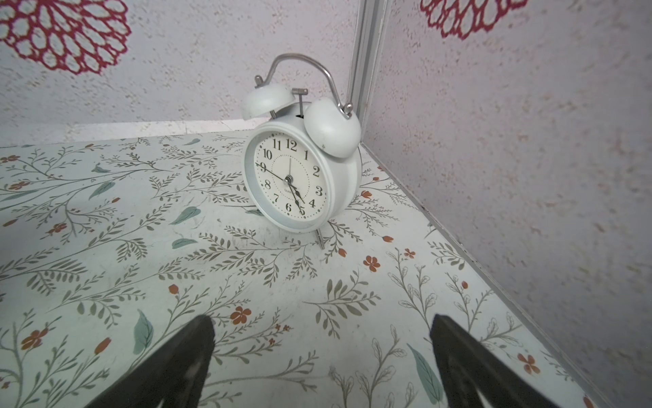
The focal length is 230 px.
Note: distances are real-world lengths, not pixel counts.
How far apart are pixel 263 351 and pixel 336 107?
0.177m

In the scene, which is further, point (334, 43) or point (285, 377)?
point (334, 43)

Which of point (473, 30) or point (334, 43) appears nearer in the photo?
point (473, 30)

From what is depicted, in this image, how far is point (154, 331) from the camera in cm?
17.1

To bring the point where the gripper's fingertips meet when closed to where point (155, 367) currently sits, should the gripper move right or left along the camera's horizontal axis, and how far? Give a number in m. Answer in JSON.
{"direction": "left", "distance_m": 0.049}

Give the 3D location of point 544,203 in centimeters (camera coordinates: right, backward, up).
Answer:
(22.3, -23.0, -0.4)

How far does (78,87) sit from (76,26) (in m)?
0.080

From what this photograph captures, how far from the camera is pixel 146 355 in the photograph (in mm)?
159

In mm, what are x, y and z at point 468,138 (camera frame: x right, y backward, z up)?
(188, -295, 74)

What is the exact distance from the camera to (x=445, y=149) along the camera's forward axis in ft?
1.079

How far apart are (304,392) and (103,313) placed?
0.164 metres

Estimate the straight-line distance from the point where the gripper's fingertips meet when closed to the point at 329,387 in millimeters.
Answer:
91

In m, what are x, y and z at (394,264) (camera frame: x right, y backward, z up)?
(0.073, -0.233, -0.061)

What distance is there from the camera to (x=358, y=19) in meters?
0.427

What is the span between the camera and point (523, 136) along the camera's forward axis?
23.9cm

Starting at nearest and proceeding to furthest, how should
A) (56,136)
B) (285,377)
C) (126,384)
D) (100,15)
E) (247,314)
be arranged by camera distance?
(126,384) → (285,377) → (247,314) → (100,15) → (56,136)

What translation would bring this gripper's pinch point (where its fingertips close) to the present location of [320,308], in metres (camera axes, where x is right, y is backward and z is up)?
(-0.003, -0.098, -0.036)

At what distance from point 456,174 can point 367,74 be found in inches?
10.37

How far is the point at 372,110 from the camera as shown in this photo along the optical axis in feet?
1.591

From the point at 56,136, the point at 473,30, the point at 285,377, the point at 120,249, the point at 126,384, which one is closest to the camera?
the point at 126,384

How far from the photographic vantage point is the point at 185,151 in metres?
0.353

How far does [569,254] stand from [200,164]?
439mm

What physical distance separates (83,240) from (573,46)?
0.479 m

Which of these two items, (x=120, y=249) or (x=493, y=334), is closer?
(x=493, y=334)

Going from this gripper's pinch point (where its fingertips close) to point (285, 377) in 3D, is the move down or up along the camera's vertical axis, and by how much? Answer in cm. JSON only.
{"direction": "down", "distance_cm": 6.4}

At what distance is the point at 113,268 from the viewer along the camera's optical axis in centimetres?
20.4

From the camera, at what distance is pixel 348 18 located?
0.425 m
